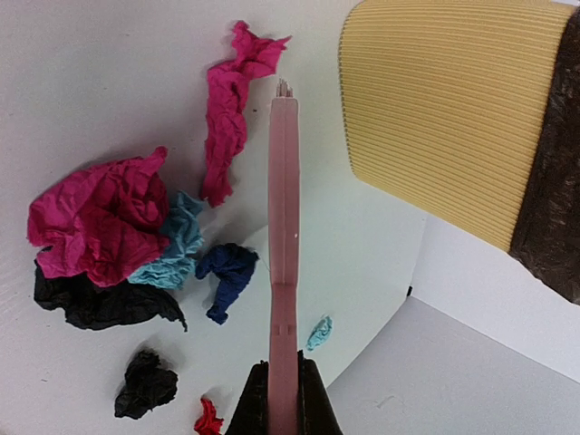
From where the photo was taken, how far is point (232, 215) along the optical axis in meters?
0.217

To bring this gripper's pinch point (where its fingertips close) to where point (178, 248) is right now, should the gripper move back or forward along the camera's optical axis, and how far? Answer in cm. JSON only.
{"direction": "forward", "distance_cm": 6.7}

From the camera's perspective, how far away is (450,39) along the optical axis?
6.42 inches

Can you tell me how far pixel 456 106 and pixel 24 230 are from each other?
265mm

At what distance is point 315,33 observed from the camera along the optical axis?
206mm

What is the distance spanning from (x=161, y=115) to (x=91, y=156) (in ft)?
0.142

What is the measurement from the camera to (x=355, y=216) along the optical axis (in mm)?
353

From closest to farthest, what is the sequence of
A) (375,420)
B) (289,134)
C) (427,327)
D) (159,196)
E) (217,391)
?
(289,134) → (159,196) → (217,391) → (375,420) → (427,327)

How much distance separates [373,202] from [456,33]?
242 mm

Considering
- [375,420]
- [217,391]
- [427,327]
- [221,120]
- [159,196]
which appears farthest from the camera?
[427,327]

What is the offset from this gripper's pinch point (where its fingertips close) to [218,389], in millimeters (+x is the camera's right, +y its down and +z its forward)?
(-66, 126, 192)

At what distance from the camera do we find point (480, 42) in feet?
0.487

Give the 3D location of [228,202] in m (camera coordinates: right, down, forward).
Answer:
(-0.037, -0.011, 0.211)

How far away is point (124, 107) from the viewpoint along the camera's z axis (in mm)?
136

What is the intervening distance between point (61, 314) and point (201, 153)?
0.425 feet

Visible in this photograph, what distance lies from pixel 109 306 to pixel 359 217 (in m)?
0.285

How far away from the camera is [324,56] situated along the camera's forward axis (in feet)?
0.729

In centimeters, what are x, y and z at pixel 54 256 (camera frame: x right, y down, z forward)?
(-9.8, 1.7, 10.9)

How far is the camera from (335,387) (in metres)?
0.583

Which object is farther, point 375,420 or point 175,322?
point 375,420

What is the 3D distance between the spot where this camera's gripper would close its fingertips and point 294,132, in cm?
8.3

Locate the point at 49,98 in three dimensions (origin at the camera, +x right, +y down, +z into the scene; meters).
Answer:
(-0.106, -0.054, 0.106)

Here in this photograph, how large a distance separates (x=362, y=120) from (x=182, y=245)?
0.182 m

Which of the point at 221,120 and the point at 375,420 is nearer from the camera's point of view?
the point at 221,120

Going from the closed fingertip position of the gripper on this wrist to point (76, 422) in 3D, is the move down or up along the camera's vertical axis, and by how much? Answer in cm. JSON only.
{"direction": "down", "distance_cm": 10.7}

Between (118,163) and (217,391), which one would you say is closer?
(118,163)

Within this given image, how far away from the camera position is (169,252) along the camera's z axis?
16.0 centimetres
